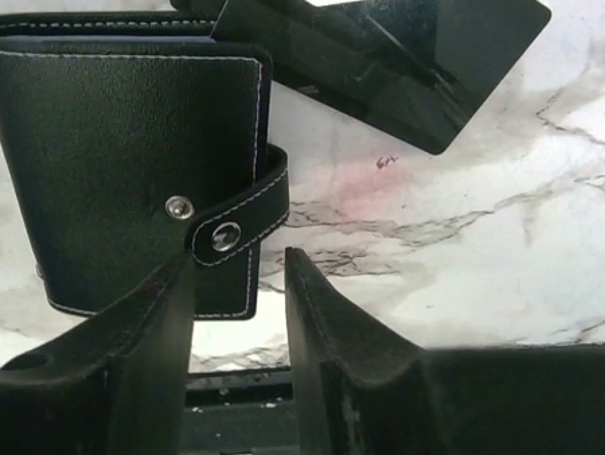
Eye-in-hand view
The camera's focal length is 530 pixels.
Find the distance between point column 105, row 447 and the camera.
about 5.8 cm
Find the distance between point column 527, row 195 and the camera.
about 19.5 cm
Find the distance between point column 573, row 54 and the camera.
about 16.2 cm
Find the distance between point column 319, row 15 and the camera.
about 14.4 cm
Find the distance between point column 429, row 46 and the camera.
about 15.4 cm
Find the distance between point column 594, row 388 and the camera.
about 3.4 cm
